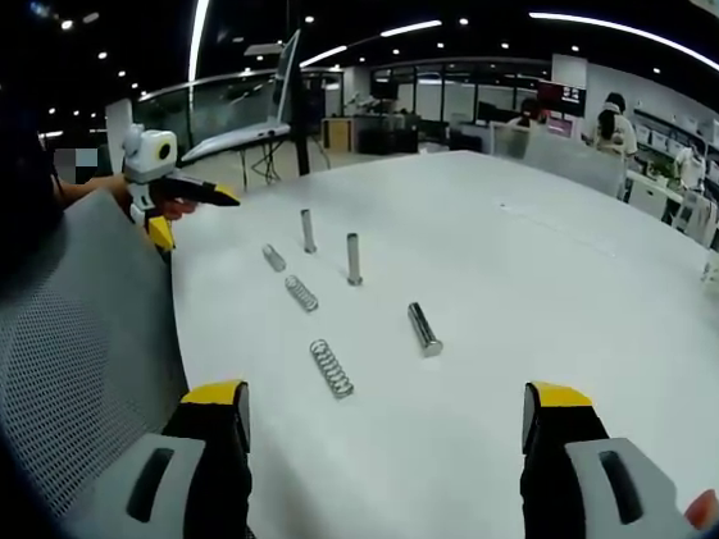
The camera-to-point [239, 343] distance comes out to 0.237 m.
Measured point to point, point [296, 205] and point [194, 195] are 0.243 m apart.
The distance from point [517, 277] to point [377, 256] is 0.185 m.
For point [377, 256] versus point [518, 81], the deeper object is point [518, 81].
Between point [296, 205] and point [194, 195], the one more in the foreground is point [194, 195].
